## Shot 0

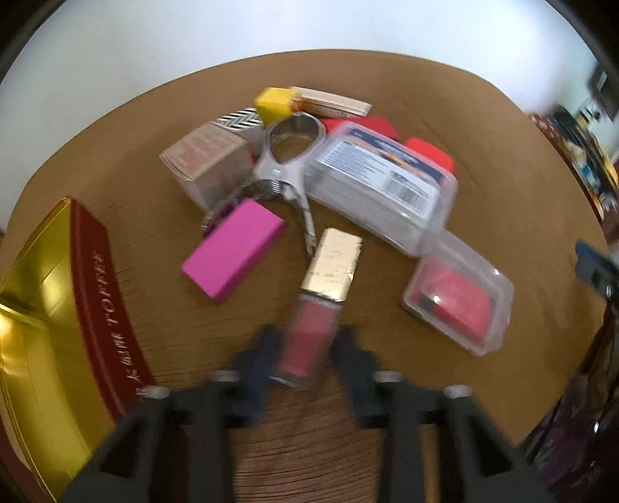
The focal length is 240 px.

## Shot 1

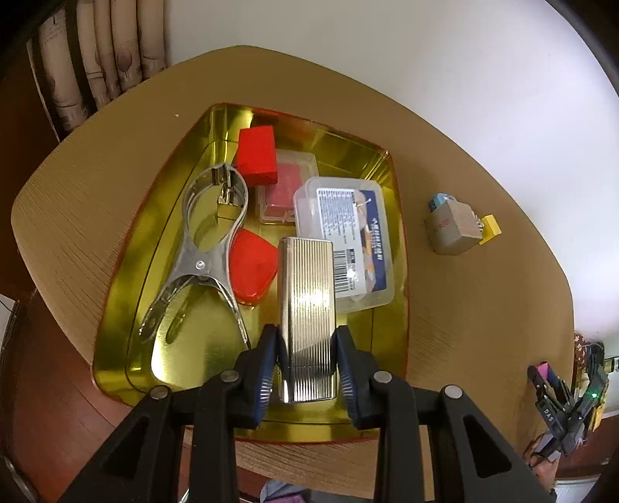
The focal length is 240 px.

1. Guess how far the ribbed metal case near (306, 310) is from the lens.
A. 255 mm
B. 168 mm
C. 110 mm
C.
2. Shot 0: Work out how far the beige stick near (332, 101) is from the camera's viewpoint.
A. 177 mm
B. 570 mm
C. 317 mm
A.
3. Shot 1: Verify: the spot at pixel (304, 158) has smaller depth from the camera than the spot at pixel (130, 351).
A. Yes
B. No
B.
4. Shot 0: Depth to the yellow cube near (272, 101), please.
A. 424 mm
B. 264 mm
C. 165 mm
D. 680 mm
C.
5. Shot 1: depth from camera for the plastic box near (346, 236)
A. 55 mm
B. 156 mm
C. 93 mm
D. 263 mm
B.
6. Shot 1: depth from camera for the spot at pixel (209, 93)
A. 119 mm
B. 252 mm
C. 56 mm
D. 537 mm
B.
